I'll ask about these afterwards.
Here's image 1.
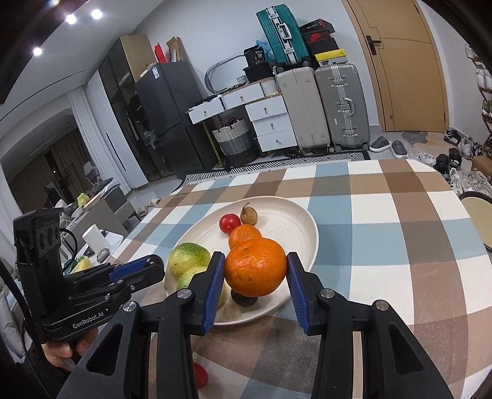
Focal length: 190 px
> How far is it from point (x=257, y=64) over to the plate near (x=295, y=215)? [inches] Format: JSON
{"estimate_in": 62.1}
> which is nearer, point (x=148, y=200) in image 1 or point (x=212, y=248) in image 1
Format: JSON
{"estimate": "point (x=212, y=248) in image 1"}
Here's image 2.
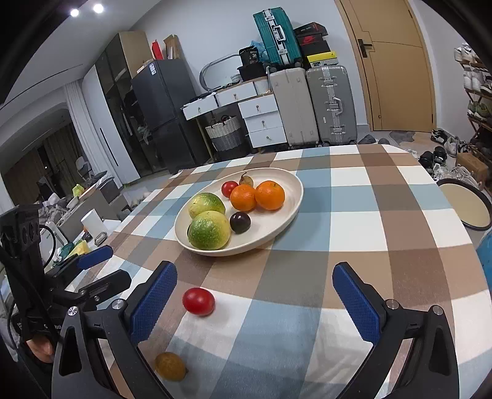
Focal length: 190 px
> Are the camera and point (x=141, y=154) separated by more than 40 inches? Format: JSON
{"estimate": true}
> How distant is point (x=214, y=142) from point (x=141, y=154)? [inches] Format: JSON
{"estimate_in": 54.0}
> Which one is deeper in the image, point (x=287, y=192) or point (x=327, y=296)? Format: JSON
{"estimate": "point (x=287, y=192)"}
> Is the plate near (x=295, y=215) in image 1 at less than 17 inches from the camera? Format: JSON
{"estimate": true}
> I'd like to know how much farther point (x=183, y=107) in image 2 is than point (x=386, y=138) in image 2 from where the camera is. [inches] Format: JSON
{"estimate_in": 9.2}
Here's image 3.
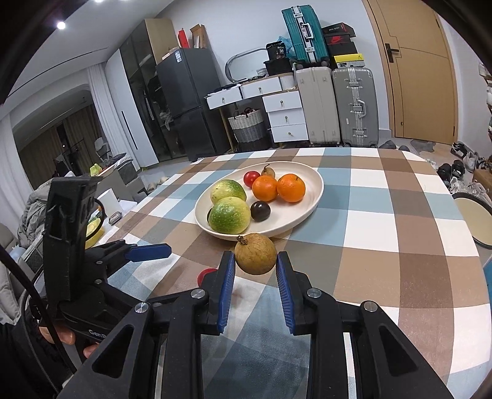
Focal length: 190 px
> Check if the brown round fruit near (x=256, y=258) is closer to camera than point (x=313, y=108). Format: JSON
{"estimate": true}
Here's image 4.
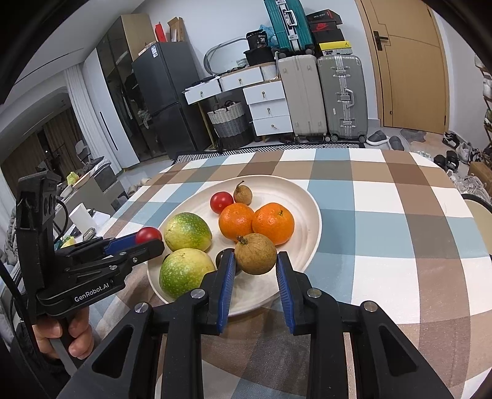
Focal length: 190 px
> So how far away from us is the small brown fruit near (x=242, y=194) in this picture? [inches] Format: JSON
{"estimate_in": 9.5}
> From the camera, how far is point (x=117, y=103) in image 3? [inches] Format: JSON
{"estimate_in": 87.3}
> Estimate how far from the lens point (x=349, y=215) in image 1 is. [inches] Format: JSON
{"estimate_in": 9.0}
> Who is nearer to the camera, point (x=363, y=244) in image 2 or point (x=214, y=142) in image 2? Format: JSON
{"estimate": "point (x=363, y=244) in image 2"}
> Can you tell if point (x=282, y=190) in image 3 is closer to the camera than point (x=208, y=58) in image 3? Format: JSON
{"estimate": true}
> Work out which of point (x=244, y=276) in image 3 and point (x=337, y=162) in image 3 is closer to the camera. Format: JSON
{"estimate": "point (x=244, y=276) in image 3"}
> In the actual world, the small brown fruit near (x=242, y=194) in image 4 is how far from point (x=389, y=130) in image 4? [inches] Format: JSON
{"estimate_in": 78.1}
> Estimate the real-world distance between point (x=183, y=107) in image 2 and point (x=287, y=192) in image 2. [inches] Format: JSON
{"estimate_in": 75.4}
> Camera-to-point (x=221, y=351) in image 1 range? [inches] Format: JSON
{"estimate_in": 5.6}
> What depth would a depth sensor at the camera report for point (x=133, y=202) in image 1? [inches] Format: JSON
{"estimate_in": 99.4}
